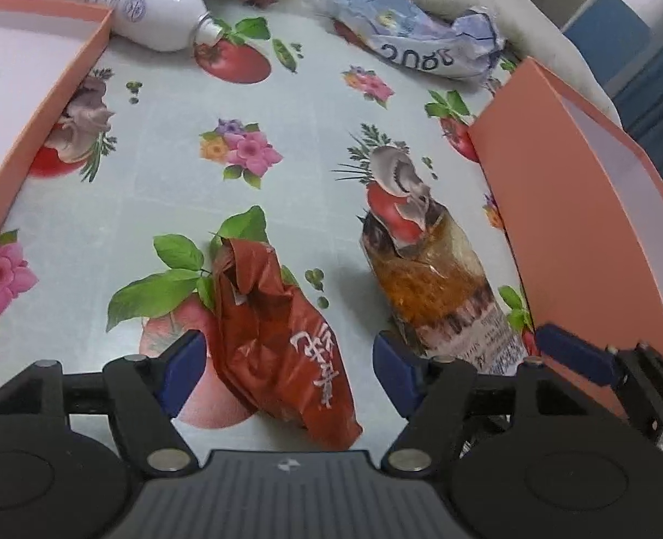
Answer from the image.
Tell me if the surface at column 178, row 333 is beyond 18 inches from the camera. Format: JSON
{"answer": false}
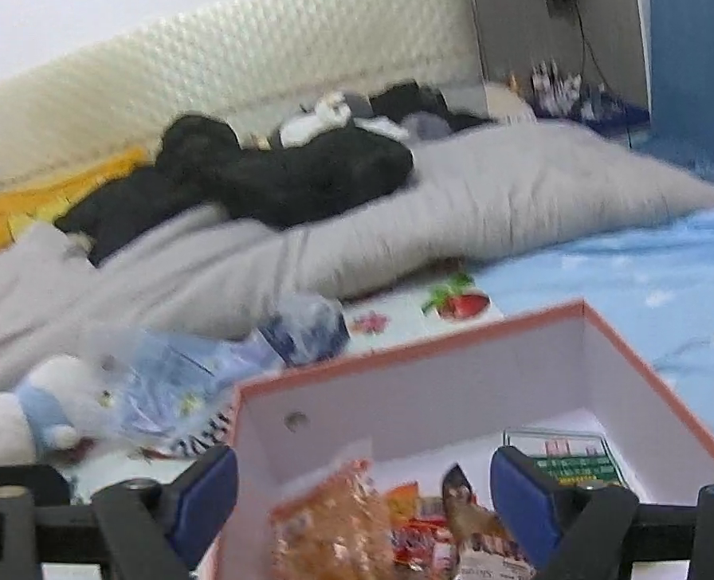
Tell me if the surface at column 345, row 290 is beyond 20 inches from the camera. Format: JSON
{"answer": true}
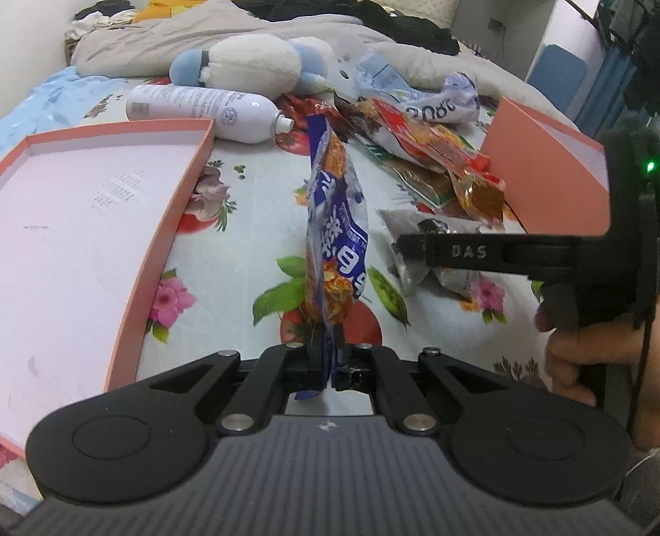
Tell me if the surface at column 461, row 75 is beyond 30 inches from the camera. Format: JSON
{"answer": false}
